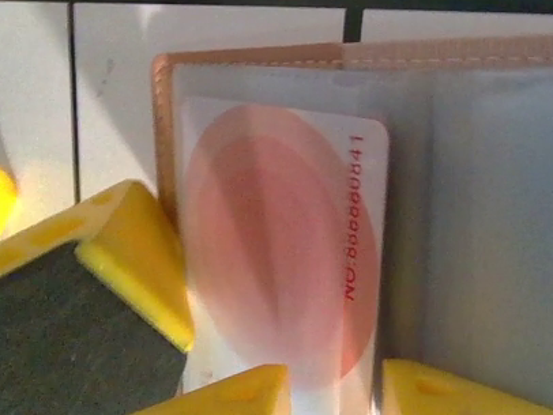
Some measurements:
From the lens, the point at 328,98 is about ninety-one millimetres away.
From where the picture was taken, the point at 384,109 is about eighty-four millimetres away.
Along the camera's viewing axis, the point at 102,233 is one hundred four millimetres out.
